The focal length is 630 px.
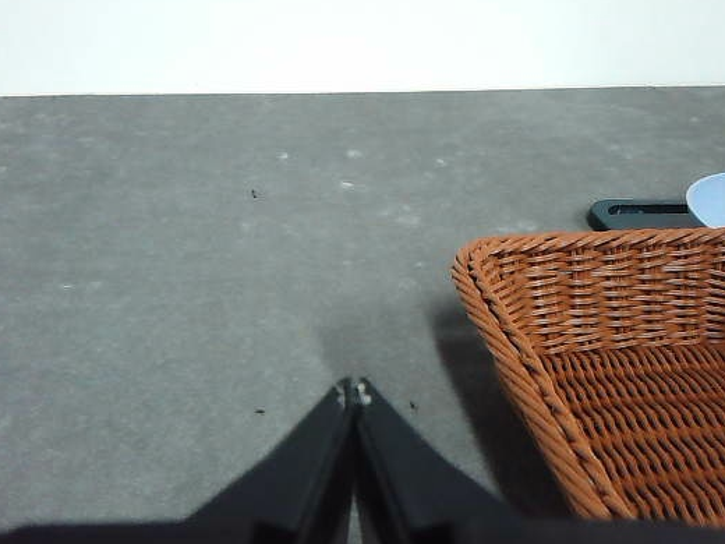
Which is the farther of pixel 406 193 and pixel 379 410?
pixel 406 193

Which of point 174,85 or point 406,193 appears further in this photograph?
point 174,85

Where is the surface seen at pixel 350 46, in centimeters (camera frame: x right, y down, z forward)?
(-1.4, -26.1, 73.3)

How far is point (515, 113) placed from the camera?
0.713m

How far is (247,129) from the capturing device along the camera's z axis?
2.086 ft

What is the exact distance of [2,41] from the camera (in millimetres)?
661

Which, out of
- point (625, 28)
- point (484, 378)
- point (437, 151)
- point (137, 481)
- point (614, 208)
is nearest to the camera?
point (137, 481)

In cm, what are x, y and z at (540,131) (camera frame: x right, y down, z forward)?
(18.4, -14.5, 66.0)

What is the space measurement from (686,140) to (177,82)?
550 mm

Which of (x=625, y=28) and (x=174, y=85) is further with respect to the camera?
(x=625, y=28)

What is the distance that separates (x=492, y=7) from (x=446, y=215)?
37.4cm

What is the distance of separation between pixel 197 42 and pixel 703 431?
62.3cm

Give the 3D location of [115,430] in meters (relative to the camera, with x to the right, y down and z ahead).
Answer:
(-0.112, 0.072, 0.287)

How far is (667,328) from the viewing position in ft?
1.115

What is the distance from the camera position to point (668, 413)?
294 millimetres

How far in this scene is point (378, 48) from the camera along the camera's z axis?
740 mm

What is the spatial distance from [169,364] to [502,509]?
0.894ft

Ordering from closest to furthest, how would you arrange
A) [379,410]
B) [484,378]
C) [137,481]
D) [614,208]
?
[379,410] < [137,481] < [484,378] < [614,208]

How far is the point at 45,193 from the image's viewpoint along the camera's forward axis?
493mm

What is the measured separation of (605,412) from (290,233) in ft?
0.808

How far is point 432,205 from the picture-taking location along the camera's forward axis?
19.77 inches

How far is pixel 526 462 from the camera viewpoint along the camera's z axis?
28.0 centimetres

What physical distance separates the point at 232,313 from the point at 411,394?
11.9 cm
